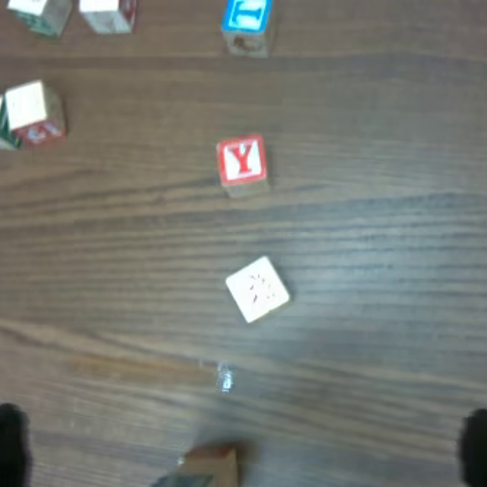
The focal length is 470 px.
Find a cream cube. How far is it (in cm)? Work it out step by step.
Pixel: (254, 284)
Endpoints: (245, 268), (270, 312)
Span in the image = sqrt((270 - 245)**2 + (312 - 268)**2) = 51 px
Actual span ~ 3.1 cm
Distance from the camera = focal length * actual span / span in the image = 470 * 3.1 / 51 = 28.6 cm
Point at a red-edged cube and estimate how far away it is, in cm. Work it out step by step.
Pixel: (241, 152)
Endpoints: (219, 171), (266, 163)
Span in the image = sqrt((266 - 219)**2 + (171 - 163)**2) = 48 px
Actual span ~ 3.1 cm
Distance from the camera = focal length * actual span / span in the image = 470 * 3.1 / 48 = 30.4 cm
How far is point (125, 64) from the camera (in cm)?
36.2
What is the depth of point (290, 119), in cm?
33.4
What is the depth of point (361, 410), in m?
0.298
